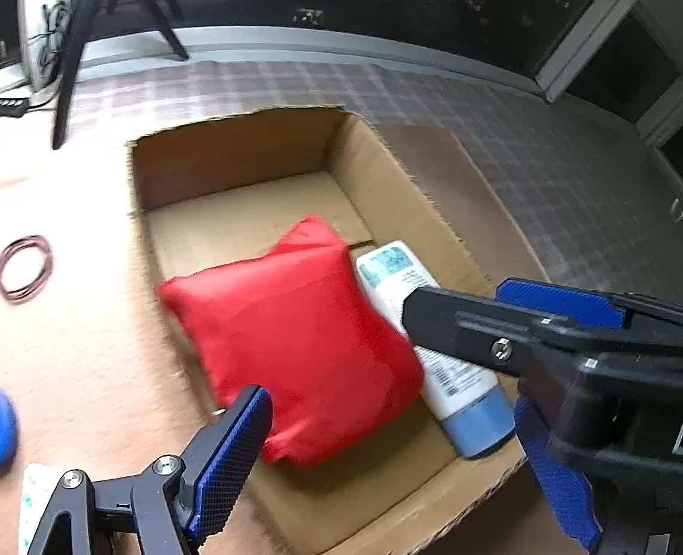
Question: Point to a red pouch, then give the depth in centimetres.
Answer: (297, 348), 16.9 cm

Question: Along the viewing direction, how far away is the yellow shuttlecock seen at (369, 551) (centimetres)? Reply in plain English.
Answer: I don't see any yellow shuttlecock in this image.

Question: Do you see a blue cap anywhere? Yes or no?
Answer: yes

Question: Check whether the camera can see an open cardboard box. Yes or no?
Answer: yes

